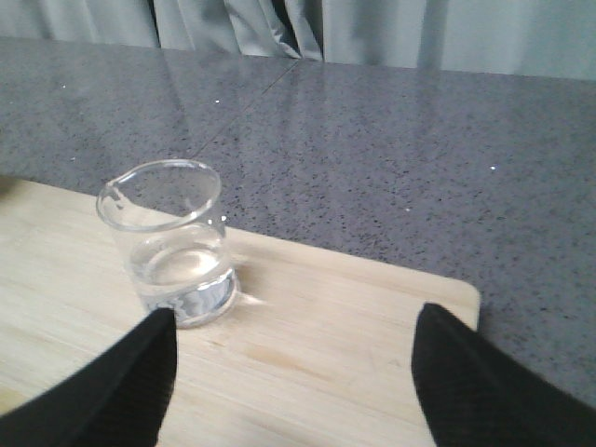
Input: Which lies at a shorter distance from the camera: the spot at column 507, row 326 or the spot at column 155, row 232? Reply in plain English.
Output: In the depth comparison of the spot at column 507, row 326 and the spot at column 155, row 232, the closer one is the spot at column 155, row 232.
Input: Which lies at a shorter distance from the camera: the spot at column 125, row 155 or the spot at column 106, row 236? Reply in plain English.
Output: In the depth comparison of the spot at column 125, row 155 and the spot at column 106, row 236, the closer one is the spot at column 106, row 236.
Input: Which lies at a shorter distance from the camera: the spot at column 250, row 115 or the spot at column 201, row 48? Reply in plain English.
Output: In the depth comparison of the spot at column 250, row 115 and the spot at column 201, row 48, the closer one is the spot at column 250, row 115.
